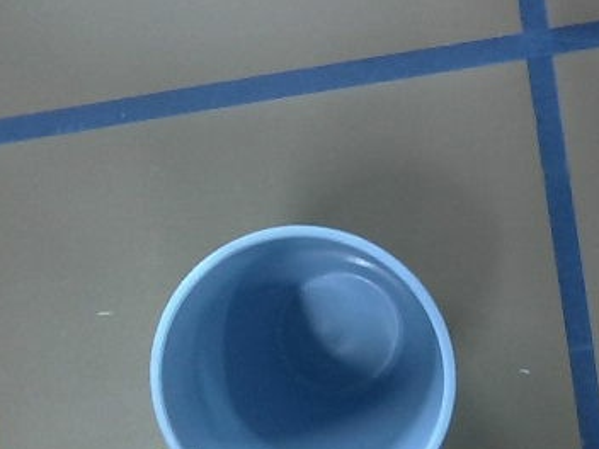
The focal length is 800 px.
**Depth reading at pixel (259,77) (cm)? Round it. Tell me briefly.**
Maybe 31 centimeters.

**What's the camera's distance to pixel (477,388) (cm)? Round it. Tell me briefly.**
Its depth is about 30 centimeters.

**What's the distance to pixel (77,259) from the camera position (cm)? Round it. Tell me briefly.**
32 centimeters, roughly.

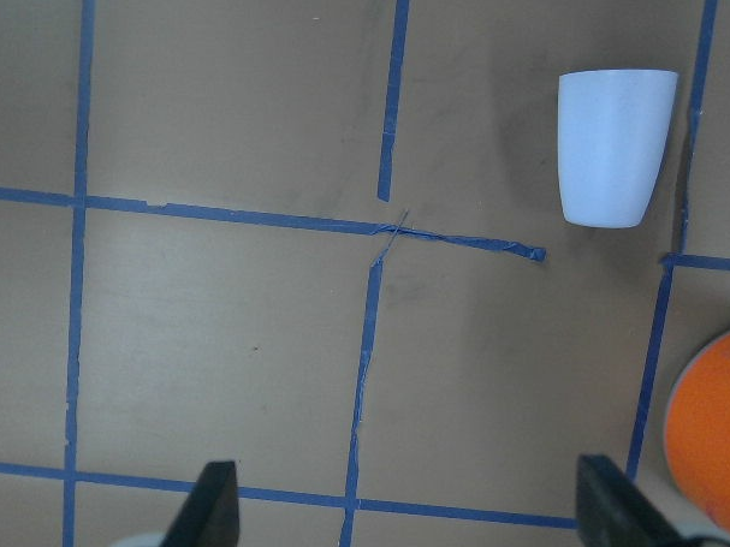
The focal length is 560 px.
**Depth reading at pixel (301,47) (cm)? Round it. Tell me briefly.**
Maybe 43 centimeters.

**What's the camera's distance to pixel (85,293) (cm)? Round it. Tell me briefly.**
Its depth is about 46 centimeters.

**What's the distance to pixel (488,453) from the camera position (cm)? Round it. Tell me briefly.**
48 centimeters, roughly.

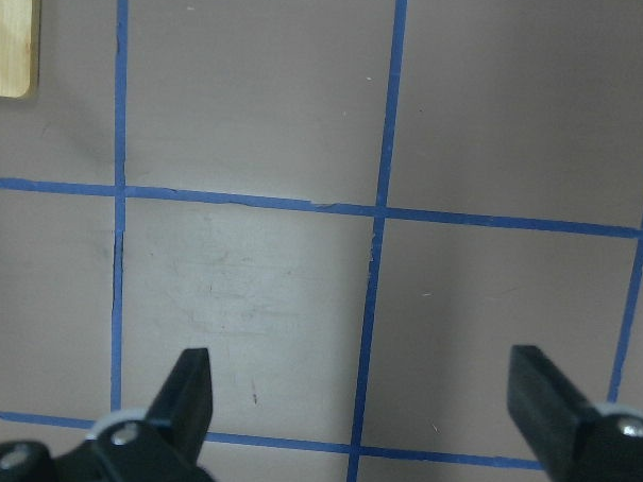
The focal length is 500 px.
**Depth reading at pixel (168,467) (cm)? Round it. Tell me briefly.**
Maybe 8 centimeters.

**What's the camera's distance to pixel (571,329) (cm)? Round it. Tell me briefly.**
Its depth is about 47 centimeters.

**What's the distance to pixel (257,448) from the camera position (cm)? Round it. Tell me briefly.**
50 centimeters, roughly.

